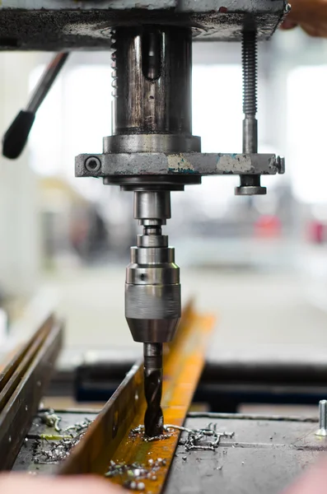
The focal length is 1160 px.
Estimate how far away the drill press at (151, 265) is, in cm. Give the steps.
Endpoints: (153, 25), (151, 438)
True span ~ 36.2 cm
Apparent span = sqrt((153 - 151)**2 + (438 - 25)**2) = 413 px
Distance from the camera = focal length * true span / apparent span = 1160 * 36.2 / 413 = 101.7 cm
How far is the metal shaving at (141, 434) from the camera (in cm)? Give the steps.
Endpoints: (130, 431), (170, 436)
True span ~ 3.7 cm
Apparent span = sqrt((170 - 130)**2 + (436 - 431)**2) = 40 px
Distance from the camera = focal length * true span / apparent span = 1160 * 3.7 / 40 = 107.3 cm
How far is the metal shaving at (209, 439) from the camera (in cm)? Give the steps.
Endpoints: (180, 437), (233, 436)
True span ~ 5.0 cm
Apparent span = sqrt((233 - 180)**2 + (437 - 436)**2) = 53 px
Distance from the camera = focal length * true span / apparent span = 1160 * 5.0 / 53 = 109.4 cm
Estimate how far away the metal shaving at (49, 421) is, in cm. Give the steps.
Endpoints: (41, 411), (59, 432)
True span ~ 2.7 cm
Apparent span = sqrt((59 - 41)**2 + (432 - 411)**2) = 28 px
Distance from the camera = focal length * true span / apparent span = 1160 * 2.7 / 28 = 111.9 cm
